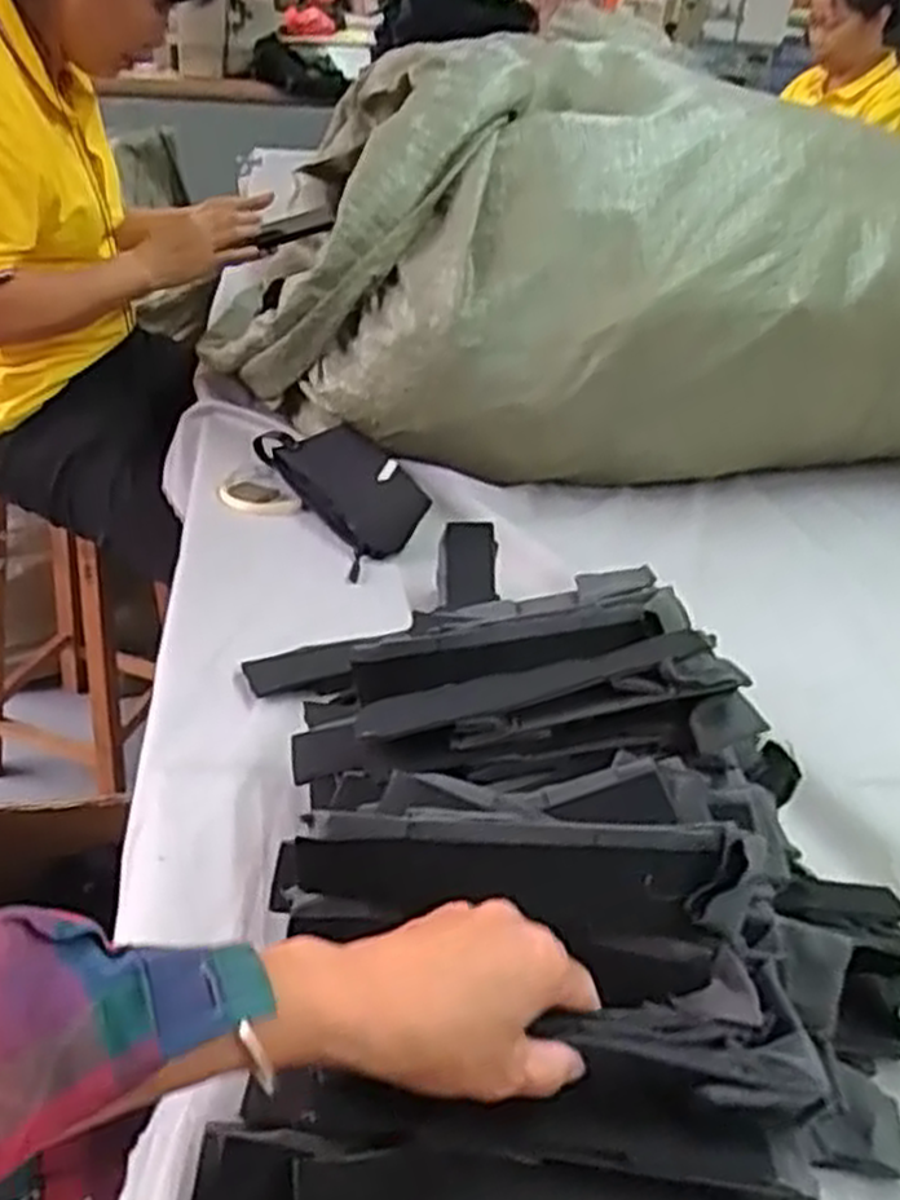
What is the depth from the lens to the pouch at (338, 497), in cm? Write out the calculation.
Edges: (255, 438), (358, 579)
True span across the view ≈ 16.8 cm
Span in the image = sqrt((358 - 255)^2 + (579 - 438)^2) = 175 px
Focal length ≈ 1020 px
Depth = focal length * true span / span in the image = 1020 * 16.8 / 175 = 97.9 cm
